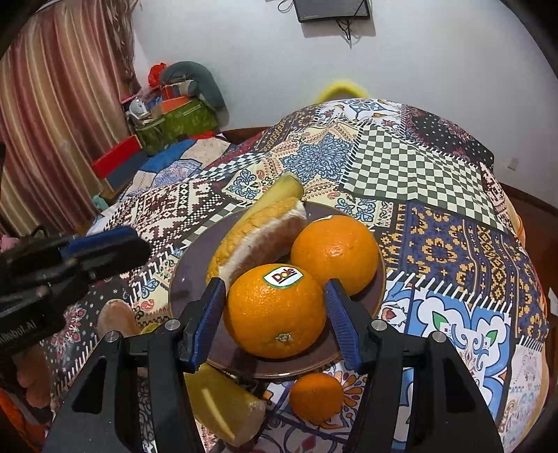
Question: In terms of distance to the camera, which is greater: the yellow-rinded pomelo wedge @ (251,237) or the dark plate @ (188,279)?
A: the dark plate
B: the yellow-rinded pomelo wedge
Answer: A

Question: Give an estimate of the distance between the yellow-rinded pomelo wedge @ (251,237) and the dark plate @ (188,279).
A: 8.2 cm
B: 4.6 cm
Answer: A

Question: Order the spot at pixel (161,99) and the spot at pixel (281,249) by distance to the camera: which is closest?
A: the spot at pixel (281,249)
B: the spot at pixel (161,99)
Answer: A

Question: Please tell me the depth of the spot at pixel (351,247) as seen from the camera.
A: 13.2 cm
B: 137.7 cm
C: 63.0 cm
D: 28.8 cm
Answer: A

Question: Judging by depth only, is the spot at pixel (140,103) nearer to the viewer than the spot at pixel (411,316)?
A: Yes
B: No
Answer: B

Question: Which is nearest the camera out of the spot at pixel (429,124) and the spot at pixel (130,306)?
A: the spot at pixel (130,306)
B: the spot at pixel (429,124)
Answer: A

